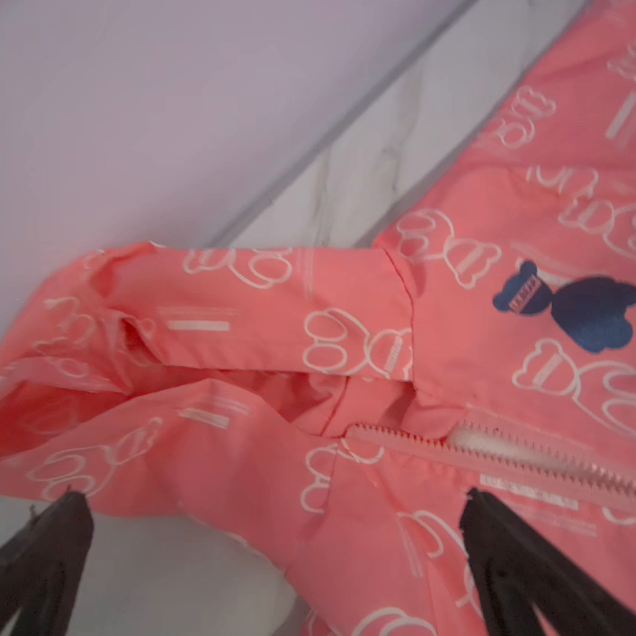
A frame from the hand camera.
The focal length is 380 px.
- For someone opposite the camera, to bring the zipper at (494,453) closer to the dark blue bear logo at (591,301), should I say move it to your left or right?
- Left
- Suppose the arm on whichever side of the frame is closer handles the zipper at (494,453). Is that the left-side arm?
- No
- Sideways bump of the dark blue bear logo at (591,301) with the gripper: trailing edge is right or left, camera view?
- Left
